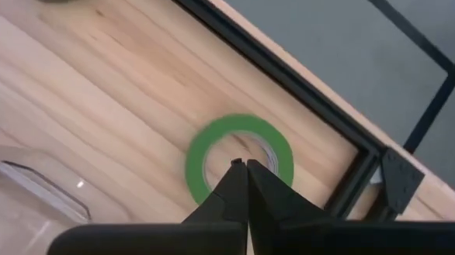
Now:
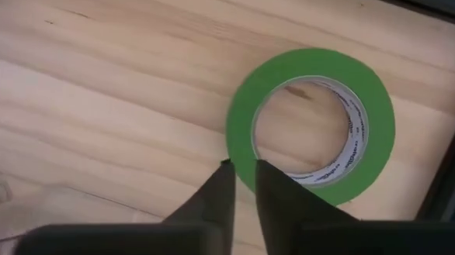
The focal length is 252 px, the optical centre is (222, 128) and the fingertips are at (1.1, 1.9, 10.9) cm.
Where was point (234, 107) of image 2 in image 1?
[198, 138]
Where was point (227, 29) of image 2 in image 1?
[210, 87]
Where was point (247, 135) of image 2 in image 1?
[201, 159]
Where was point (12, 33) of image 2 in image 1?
[62, 34]
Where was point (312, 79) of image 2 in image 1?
[252, 135]
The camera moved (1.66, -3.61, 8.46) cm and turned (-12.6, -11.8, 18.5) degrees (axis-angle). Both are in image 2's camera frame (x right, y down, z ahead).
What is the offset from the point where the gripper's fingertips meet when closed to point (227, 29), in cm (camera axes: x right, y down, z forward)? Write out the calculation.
In image 1: (210, 87)
Lens distortion: small
Corrected for the turn = (210, 87) rotated by (12.6, 11.8, -18.5) degrees = (240, 25)
Shift in x = 240 - 227 = 13 px
Pixels from centre = 240 - 222 = 18 px
Depth = (focal length * move right - pixels from centre * move ahead) / shift = (252 * 1.66 - 18 * 8.46) / 13 = (418.32 - 152.28) / 13 = 266.04 / 13 = 20.5 cm
Right of the camera = (x - centre x) * depth / focal length = (227 - 222) * 20.5 / 252 = 0.4 cm
Down from the camera = (y - centre y) * depth / focal length = (29 - 128) * 20.5 / 252 = -8.1 cm
From the fingertips = (right, down, depth) - fingertips = (0.4, -8.1, 20.5) - (1.1, 1.9, 10.9) = (-0.7, -10.0, 9.6) cm
Would closing now pinch that exact spot? no
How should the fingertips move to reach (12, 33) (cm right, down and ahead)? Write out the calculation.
In image 1: (62, 34)
Lens distortion: small
Corrected for the turn = (62, 34) rotated by (12.6, 11.8, -18.5) degrees = (88, 29)
Shift in x = 88 - 12 = 76 px
Pixels from centre = 88 - 222 = -134 px
Depth = (focal length * move right - pixels from centre * move ahead) / shift = (252 * 1.66 - (-134) * 8.46) / 76 = (418.32 - (-1133.64)) / 76 = 1551.96 / 76 = 20.4 cm
Right of the camera ≈ -17.3 cm
Down from the camera ≈ -7.7 cm
From the fingertips = (right, down, depth) - fingertips = (-17.3, -7.7, 20.4) - (1.1, 1.9, 10.9) = (-18.4, -9.6, 9.5) cm
Would closing now pinch that exact spot? no
